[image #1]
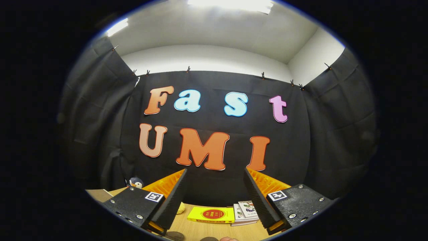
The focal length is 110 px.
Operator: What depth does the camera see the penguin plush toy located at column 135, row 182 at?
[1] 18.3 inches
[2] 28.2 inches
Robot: [1] 18.3 inches
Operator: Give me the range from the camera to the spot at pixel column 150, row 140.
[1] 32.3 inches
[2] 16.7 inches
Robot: [1] 32.3 inches
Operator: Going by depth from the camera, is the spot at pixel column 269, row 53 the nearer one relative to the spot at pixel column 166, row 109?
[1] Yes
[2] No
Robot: [2] No
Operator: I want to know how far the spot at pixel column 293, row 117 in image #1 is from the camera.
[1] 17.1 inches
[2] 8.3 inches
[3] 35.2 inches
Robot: [3] 35.2 inches
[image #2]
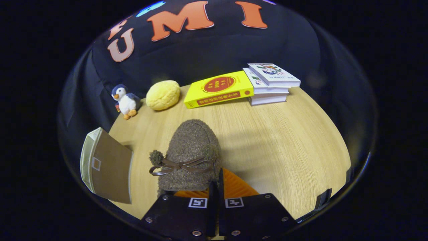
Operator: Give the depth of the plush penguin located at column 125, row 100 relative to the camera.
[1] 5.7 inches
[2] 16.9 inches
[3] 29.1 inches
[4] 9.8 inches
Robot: [2] 16.9 inches
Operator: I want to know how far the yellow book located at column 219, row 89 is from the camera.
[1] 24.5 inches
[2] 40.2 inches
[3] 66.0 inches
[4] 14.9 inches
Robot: [4] 14.9 inches
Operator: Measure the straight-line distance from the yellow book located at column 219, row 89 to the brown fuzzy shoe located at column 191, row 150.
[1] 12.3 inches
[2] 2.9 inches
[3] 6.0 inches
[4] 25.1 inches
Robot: [1] 12.3 inches
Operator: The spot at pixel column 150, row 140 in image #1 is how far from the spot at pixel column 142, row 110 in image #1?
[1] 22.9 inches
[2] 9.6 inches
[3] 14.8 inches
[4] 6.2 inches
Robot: [3] 14.8 inches
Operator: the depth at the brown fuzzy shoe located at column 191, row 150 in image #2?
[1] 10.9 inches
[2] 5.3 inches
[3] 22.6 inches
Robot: [2] 5.3 inches
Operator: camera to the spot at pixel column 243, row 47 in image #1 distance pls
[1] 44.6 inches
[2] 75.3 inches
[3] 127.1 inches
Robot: [2] 75.3 inches
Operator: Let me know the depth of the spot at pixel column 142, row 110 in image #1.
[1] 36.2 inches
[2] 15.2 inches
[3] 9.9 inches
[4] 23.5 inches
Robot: [1] 36.2 inches
